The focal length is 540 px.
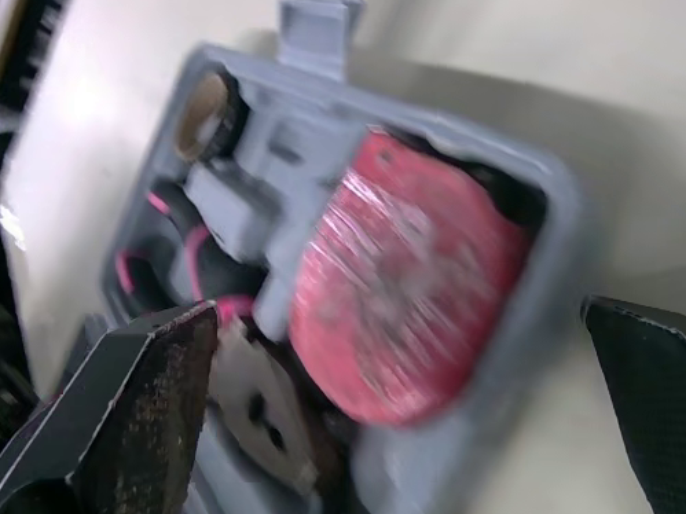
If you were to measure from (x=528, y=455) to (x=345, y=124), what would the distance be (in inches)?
3.70

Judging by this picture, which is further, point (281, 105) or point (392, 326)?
point (281, 105)

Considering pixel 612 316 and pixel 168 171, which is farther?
pixel 168 171

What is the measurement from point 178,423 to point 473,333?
51mm

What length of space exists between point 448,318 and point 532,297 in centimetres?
1.6

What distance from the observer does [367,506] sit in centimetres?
11.5

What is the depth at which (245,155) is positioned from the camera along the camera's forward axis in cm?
19.1

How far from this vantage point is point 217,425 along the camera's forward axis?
0.505ft

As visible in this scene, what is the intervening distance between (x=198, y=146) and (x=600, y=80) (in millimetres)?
151

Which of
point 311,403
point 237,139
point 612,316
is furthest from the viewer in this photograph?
point 237,139

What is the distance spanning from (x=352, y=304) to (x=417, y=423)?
32 mm

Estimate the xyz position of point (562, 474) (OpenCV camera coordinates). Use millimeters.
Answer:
(38, 38, 91)

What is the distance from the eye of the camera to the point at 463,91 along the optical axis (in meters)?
0.127

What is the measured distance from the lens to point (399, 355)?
0.351 ft

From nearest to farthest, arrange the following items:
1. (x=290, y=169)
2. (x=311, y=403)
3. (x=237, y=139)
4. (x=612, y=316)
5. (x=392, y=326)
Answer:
(x=612, y=316) → (x=392, y=326) → (x=311, y=403) → (x=290, y=169) → (x=237, y=139)

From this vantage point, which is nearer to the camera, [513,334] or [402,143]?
[513,334]

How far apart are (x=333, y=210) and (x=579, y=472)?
74 mm

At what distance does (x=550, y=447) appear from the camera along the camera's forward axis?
0.094m

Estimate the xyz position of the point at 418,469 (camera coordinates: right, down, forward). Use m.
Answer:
(0.014, 0.041, 0.103)

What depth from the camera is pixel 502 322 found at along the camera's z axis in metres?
0.093

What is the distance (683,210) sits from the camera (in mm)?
87

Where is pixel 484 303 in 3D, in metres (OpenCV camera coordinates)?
(0.025, 0.008, 0.094)

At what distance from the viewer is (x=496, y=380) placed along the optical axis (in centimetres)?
9.4
